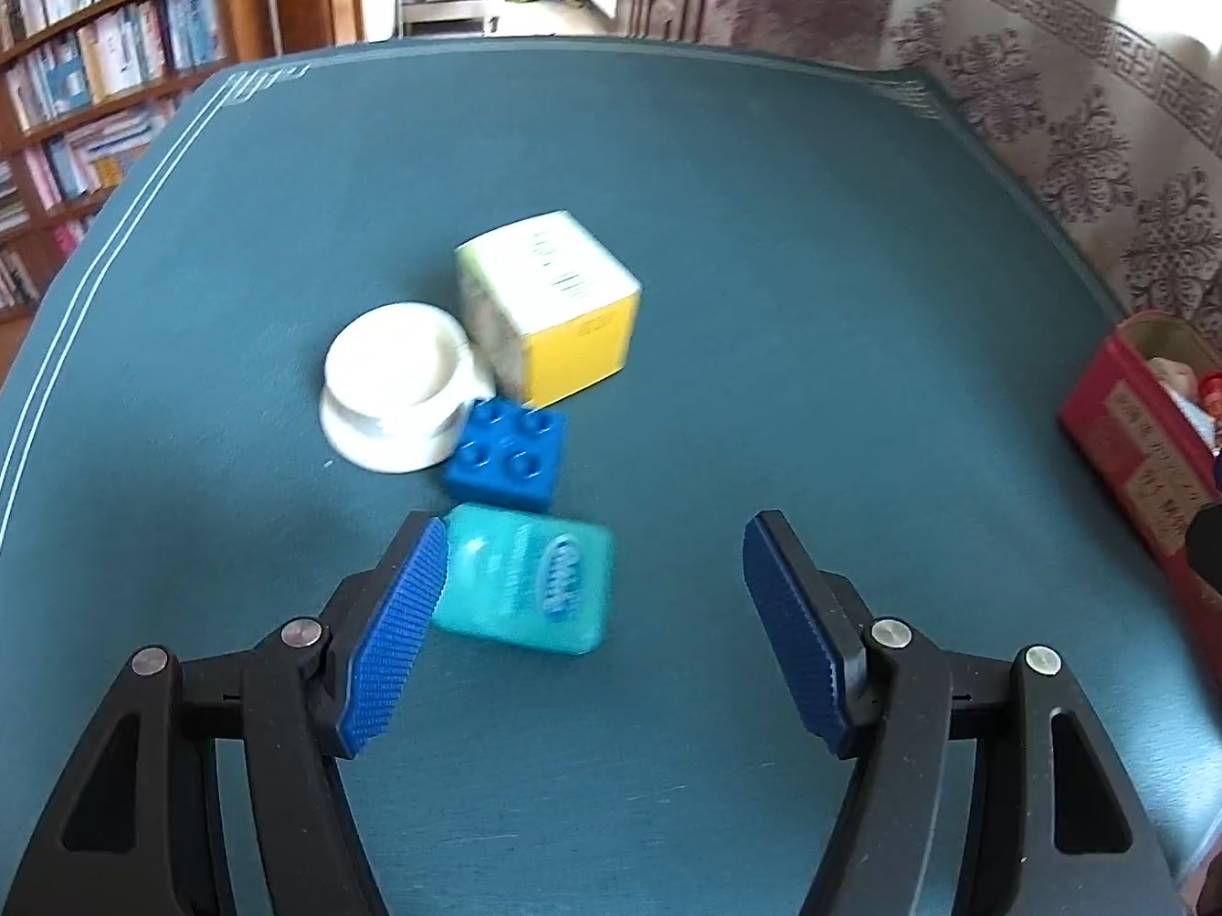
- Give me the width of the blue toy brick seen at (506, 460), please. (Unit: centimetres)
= 3.1
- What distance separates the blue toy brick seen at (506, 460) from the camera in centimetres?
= 16.6
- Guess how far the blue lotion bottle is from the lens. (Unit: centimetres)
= 14.7
